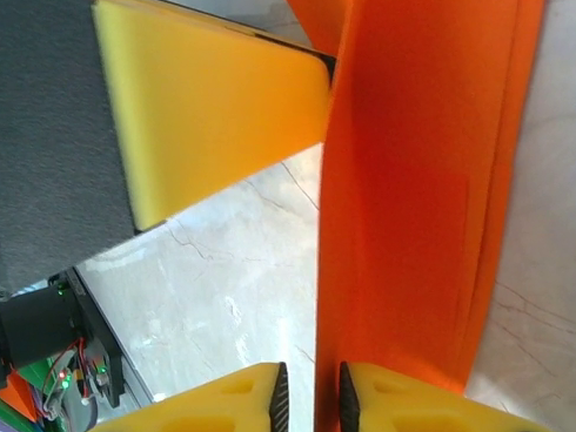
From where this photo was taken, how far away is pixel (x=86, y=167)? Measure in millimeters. 75
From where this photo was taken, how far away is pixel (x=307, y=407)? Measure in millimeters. 156
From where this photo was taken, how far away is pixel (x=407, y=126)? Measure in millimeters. 91
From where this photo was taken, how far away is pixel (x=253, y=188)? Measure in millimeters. 152
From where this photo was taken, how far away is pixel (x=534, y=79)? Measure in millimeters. 73
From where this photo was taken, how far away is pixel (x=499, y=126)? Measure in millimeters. 78
